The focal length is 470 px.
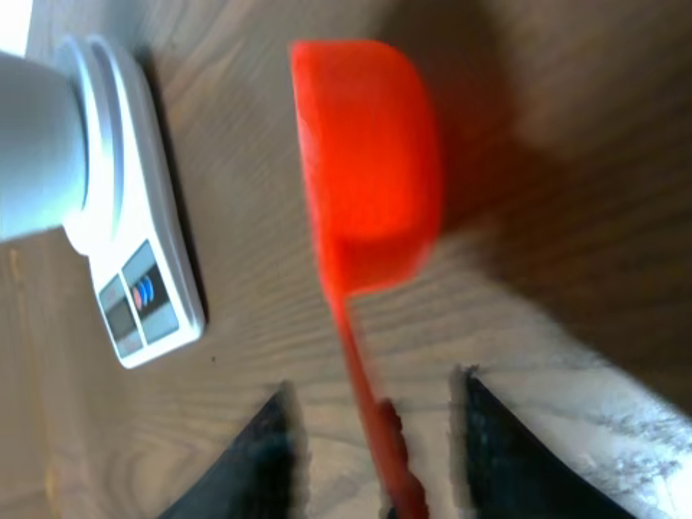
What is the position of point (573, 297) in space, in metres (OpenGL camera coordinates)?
(0.055, -0.009, -0.110)

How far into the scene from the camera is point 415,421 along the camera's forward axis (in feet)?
0.508

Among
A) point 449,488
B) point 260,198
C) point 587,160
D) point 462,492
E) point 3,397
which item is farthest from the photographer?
point 3,397

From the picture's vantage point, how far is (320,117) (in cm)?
10.2

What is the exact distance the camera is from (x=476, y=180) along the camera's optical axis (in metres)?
0.127

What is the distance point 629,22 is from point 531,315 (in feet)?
0.229

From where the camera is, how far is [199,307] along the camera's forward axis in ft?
0.883

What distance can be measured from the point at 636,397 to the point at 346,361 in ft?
0.330

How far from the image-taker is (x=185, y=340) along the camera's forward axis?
27.3 cm

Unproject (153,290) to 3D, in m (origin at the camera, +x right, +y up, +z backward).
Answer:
(-0.114, -0.018, -0.282)

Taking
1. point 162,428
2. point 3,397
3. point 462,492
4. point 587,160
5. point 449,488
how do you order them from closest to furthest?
1. point 462,492
2. point 587,160
3. point 449,488
4. point 162,428
5. point 3,397

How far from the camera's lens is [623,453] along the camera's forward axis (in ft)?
0.344

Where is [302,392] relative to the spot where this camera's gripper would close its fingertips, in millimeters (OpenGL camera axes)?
(-22, -24, -110)

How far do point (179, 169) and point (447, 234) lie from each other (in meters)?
0.199

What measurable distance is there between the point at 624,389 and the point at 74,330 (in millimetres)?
624

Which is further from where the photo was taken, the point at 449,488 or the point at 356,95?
the point at 449,488

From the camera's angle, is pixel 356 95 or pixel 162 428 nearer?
pixel 356 95

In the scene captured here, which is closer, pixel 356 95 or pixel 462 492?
pixel 462 492

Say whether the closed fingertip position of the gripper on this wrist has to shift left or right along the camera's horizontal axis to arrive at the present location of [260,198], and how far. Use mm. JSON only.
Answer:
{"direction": "left", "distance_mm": 42}

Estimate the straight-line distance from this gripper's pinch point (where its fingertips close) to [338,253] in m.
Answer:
0.038

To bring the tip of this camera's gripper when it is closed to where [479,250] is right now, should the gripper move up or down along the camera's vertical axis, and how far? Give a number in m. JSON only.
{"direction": "up", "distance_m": 0.037}

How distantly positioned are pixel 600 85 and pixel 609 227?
31mm

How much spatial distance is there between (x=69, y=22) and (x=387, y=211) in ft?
1.591

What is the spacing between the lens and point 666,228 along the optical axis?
0.094 metres

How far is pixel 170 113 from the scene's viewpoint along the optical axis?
28.2 centimetres

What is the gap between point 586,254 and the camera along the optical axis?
107mm

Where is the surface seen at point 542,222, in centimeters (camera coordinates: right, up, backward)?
(4.9, 0.9, -11.4)
